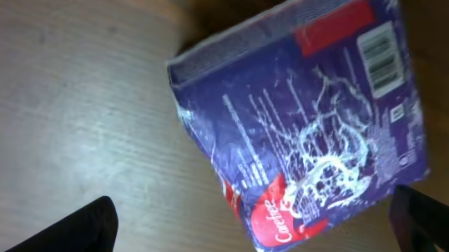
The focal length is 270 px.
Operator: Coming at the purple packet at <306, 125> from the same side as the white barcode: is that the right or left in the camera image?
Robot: Right
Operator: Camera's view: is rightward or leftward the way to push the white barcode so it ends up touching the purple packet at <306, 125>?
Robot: Leftward
